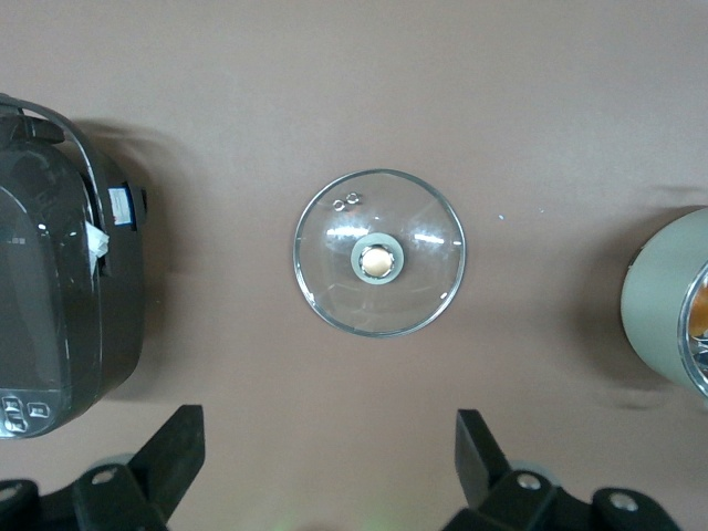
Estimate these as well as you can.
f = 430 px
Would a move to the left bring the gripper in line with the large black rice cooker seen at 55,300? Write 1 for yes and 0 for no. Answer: 1
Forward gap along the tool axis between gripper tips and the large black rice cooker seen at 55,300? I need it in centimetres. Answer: About 28.3 cm along the axis.
